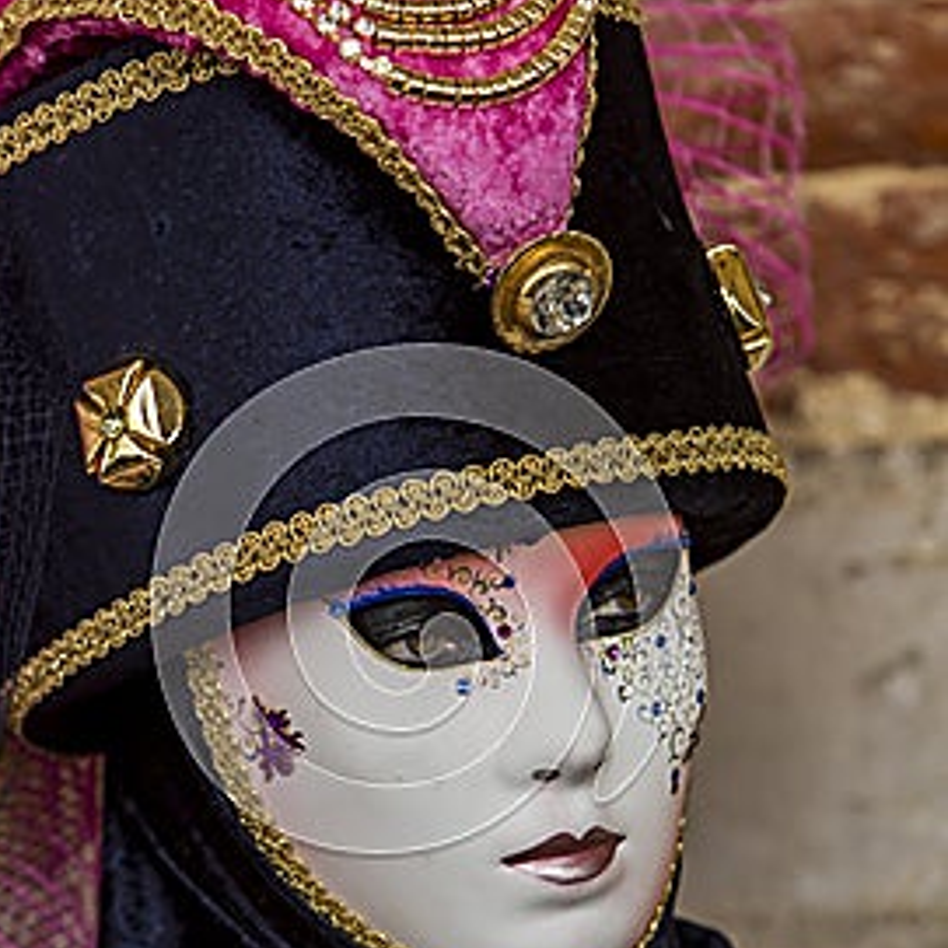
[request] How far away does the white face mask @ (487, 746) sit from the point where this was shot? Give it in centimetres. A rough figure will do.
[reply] Depth: 130 centimetres.
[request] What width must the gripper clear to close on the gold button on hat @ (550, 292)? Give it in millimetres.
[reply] About 43 millimetres across.
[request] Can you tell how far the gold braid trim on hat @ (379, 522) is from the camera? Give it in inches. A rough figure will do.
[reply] Roughly 51 inches from the viewpoint.
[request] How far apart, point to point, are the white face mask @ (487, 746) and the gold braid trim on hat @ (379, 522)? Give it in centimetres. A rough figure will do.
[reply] It's about 8 centimetres.
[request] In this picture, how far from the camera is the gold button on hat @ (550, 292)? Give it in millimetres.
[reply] 1300 millimetres.
